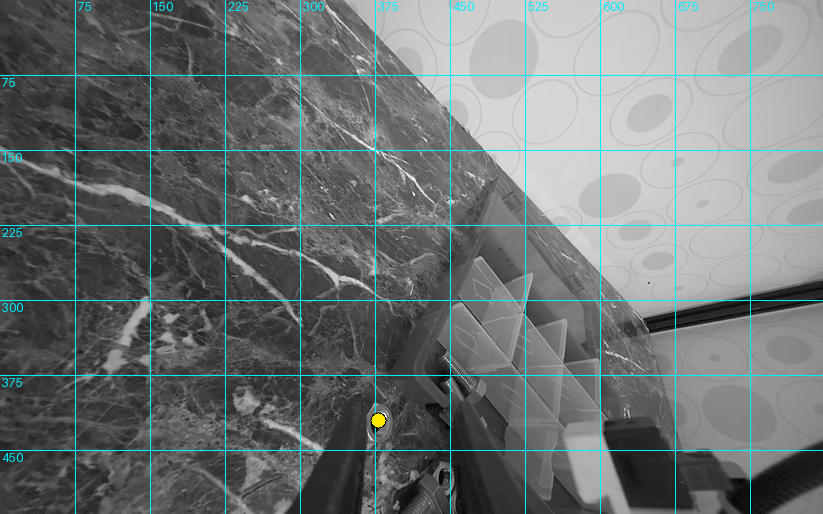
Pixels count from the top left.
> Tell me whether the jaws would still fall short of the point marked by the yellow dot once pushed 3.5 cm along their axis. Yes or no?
yes
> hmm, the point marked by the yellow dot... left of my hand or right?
left
